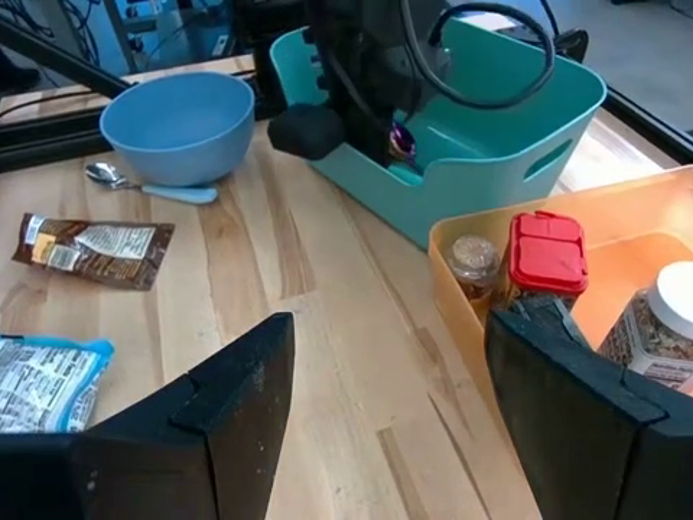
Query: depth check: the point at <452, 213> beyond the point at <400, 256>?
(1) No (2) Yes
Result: (1)
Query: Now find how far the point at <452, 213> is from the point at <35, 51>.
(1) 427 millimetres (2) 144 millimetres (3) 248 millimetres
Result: (1)
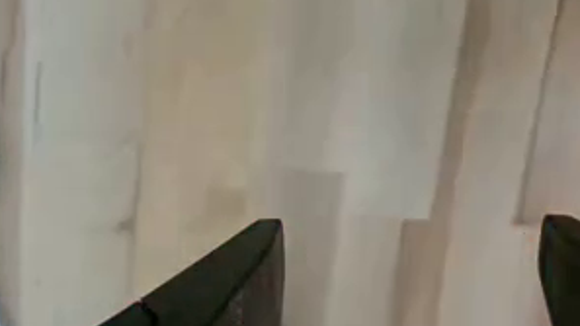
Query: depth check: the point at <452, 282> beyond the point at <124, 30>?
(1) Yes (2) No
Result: (1)
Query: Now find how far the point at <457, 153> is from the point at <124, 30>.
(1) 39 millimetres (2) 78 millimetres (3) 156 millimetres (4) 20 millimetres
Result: (3)
